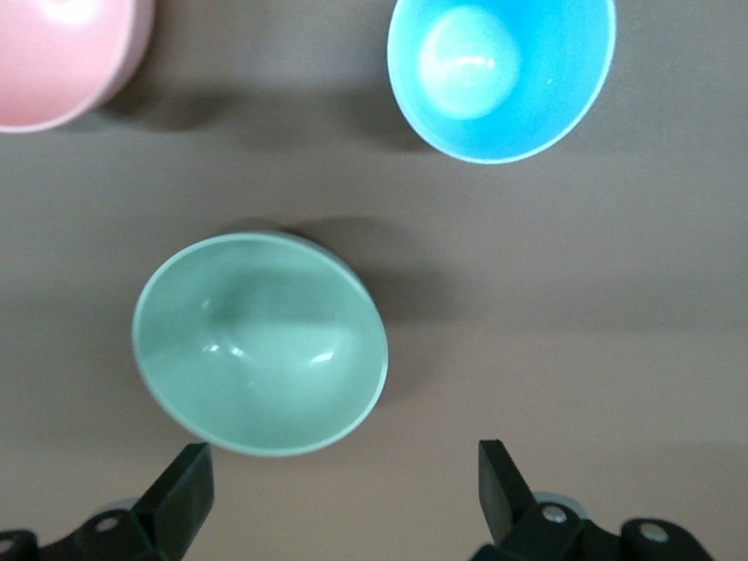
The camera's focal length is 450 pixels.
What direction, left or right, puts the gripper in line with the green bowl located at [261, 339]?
Confirmed: left.

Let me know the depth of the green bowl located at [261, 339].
It's about 0.295 metres away.

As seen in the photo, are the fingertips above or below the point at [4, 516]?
The fingertips appear above the point at [4, 516] in the photo.

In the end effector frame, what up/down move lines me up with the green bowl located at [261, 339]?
Moving 0.007 metres up aligns it.

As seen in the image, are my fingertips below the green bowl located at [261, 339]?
Yes.

